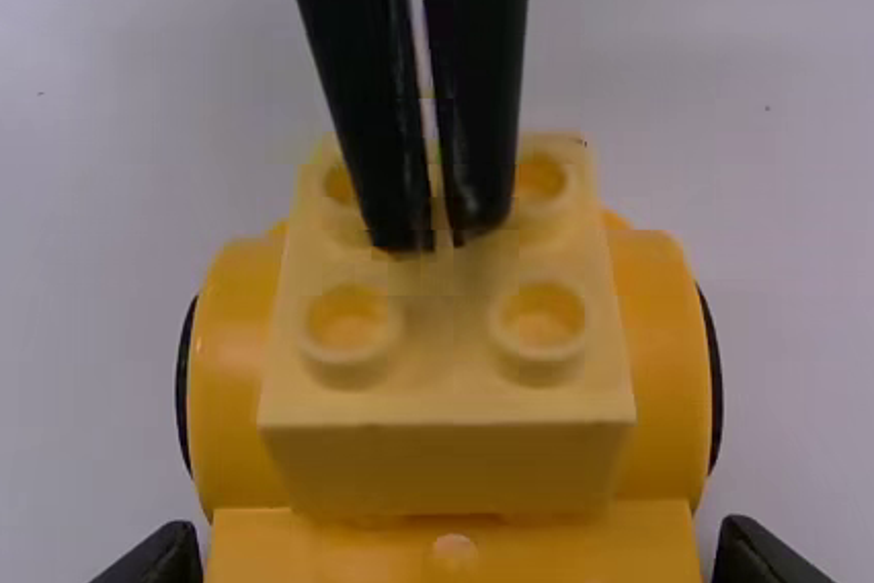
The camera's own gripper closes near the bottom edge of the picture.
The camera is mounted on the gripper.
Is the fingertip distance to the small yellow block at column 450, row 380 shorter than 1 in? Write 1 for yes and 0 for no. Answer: 0
